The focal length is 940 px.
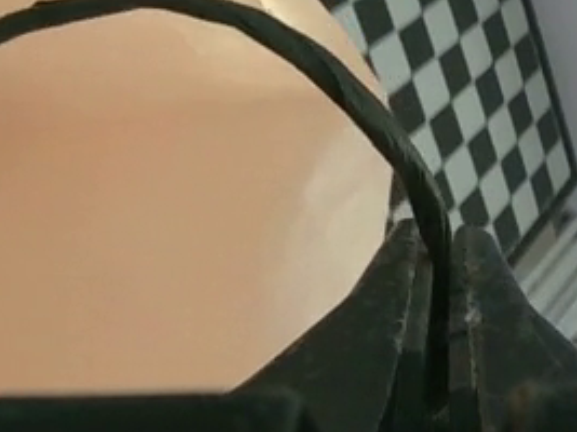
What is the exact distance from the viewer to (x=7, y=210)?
255mm

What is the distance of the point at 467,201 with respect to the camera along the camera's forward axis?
0.72m

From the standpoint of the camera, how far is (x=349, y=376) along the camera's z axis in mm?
84

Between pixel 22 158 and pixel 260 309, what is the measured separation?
0.09 m

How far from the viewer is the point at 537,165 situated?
2.605 ft

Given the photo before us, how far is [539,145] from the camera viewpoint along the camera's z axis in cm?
79.9

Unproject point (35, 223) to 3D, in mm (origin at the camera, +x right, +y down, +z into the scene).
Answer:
(-62, 1, 249)

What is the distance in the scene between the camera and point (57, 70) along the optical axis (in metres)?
0.23

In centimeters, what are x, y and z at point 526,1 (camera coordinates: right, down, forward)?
(20.7, -18.7, 78.5)

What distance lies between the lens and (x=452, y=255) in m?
0.12

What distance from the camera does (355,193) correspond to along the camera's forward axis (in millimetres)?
202

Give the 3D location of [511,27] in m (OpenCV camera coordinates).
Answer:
(0.189, -0.160, 0.768)

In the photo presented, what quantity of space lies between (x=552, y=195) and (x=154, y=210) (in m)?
0.65

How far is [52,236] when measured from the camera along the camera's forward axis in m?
0.24
